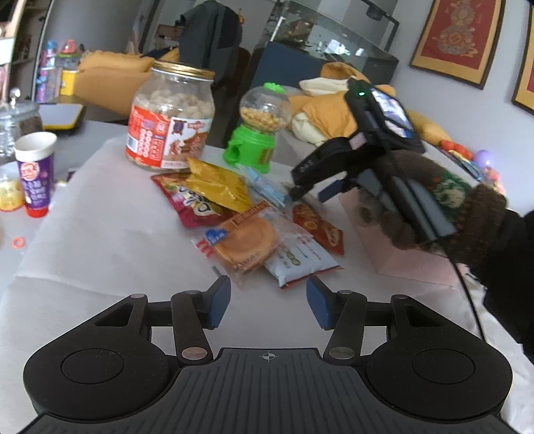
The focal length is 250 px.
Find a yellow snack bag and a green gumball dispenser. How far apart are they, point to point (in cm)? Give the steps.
Yellow snack bag: pixel (221, 186), depth ≈ 25.4 cm
Green gumball dispenser: pixel (264, 107), depth ≈ 36.0 cm
Difference in the image plane ≈ 14.5 cm
Depth difference = 36.0 − 25.4 = 10.6 cm
Total distance = √(difference in the image plane² + depth difference²) = √(14.5² + 10.6²) = 18.0 cm
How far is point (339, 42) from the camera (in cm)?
141.1
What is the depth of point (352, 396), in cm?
4.4
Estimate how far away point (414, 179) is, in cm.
19.2
